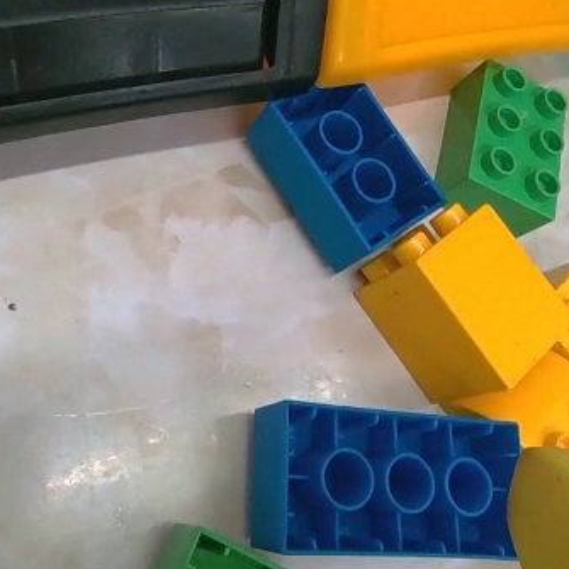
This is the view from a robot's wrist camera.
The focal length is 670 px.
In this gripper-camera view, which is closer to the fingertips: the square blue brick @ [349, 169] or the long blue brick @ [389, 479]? the long blue brick
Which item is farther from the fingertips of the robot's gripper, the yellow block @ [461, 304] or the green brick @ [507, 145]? the green brick
